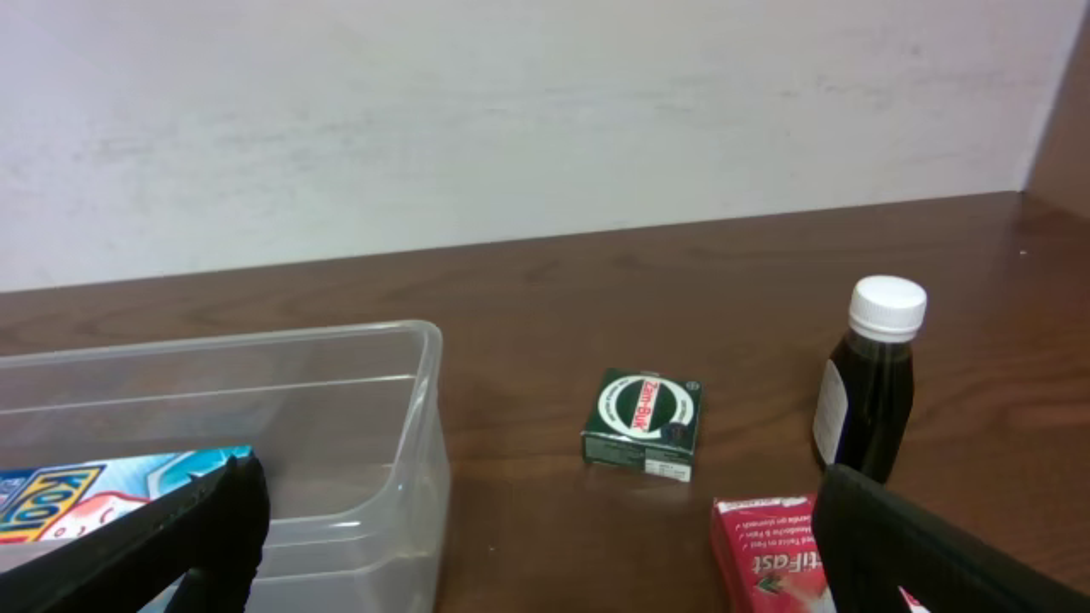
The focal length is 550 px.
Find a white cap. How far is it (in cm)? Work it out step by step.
Location: (888, 309)
Edges: (888, 276), (888, 341)
Apparent span = 341 - 276 = 65 px
Physical span ≈ 3.1 cm
Distance = focal length * physical span / apparent span = 550 * 3.1 / 65 = 26.2 cm
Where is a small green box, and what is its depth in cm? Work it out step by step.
Location: (644, 416)
Edges: (592, 412), (697, 432)
Apparent span = sqrt((697 - 592)^2 + (432 - 412)^2) = 107 px
Physical span ≈ 6.0 cm
Distance = focal length * physical span / apparent span = 550 * 6.0 / 107 = 30.8 cm
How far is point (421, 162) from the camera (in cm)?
56.4
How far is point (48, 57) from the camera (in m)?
0.500
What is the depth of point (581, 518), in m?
0.292
